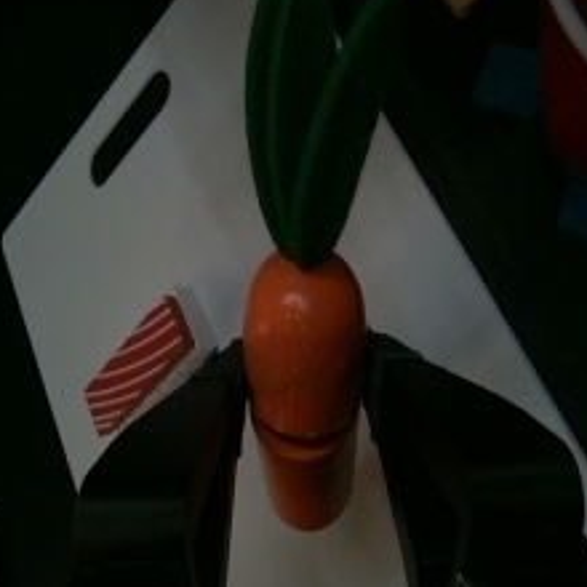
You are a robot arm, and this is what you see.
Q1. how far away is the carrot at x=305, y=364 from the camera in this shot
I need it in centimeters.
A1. 10.9 centimeters

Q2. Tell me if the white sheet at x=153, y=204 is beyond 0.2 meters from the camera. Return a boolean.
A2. true

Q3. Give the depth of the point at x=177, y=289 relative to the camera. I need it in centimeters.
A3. 24.5 centimeters

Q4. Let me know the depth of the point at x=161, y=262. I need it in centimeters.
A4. 26.9 centimeters

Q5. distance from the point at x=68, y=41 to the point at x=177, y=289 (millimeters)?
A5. 200 millimeters

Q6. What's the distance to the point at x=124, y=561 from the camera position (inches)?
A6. 2.7 inches

